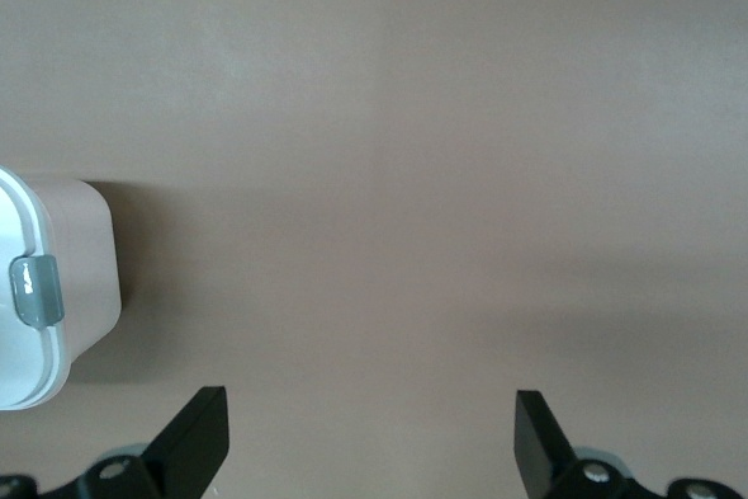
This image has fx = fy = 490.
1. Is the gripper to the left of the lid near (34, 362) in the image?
nope
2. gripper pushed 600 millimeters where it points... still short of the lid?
nope
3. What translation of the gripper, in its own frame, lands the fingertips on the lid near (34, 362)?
left 334 millimeters, down 101 millimeters, forward 280 millimeters
